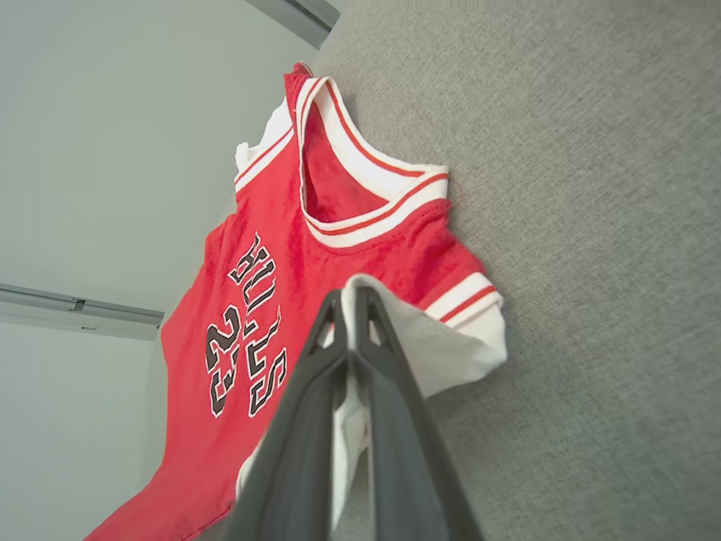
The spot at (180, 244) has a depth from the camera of 101.9 centimetres.
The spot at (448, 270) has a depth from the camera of 17.0 centimetres.
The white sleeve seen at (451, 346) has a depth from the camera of 12.7 centimetres.
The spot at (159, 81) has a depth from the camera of 68.9 centimetres.
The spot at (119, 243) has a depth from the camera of 95.9 centimetres.
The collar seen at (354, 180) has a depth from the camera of 24.2 centimetres.
